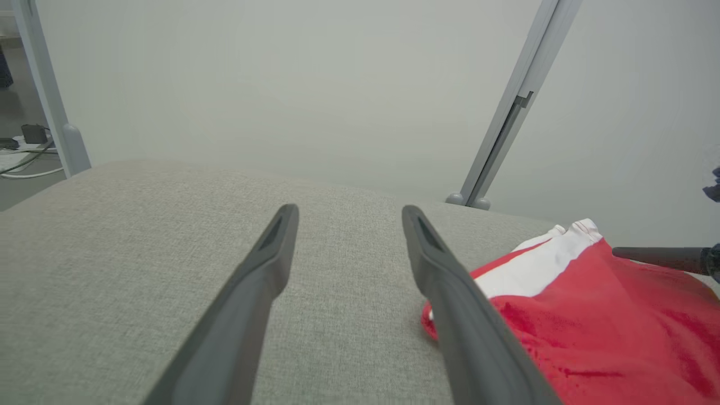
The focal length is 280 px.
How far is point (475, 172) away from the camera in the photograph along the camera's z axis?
2.155 ft

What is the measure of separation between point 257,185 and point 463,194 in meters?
0.52

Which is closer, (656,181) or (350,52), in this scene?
(350,52)

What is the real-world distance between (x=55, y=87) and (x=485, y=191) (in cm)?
106.0

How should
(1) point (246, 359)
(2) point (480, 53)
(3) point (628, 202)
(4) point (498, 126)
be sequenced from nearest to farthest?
1. (1) point (246, 359)
2. (2) point (480, 53)
3. (4) point (498, 126)
4. (3) point (628, 202)

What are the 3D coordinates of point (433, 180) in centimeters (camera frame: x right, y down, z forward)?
(18.4, -3.5, 67.1)

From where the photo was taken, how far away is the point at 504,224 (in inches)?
14.23

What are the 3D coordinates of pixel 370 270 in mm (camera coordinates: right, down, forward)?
(10, 66, 240)

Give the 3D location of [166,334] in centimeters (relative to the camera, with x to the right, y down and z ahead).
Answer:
(-12.0, 8.8, 16.7)

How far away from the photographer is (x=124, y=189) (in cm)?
29.3

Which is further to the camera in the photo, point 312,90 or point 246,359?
point 312,90

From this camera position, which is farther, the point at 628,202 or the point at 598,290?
the point at 628,202

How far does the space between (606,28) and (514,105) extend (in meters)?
0.20

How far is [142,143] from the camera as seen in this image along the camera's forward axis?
66.8 cm

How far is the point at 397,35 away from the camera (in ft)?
1.70

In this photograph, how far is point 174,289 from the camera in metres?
0.20

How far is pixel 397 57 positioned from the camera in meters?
0.54

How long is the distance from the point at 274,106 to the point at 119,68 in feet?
1.15

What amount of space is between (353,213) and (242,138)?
0.45 meters

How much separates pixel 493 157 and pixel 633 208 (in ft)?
1.34

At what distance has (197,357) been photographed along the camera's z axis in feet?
0.18

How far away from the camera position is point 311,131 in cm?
62.8

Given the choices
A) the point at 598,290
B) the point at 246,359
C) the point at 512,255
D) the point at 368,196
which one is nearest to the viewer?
the point at 246,359
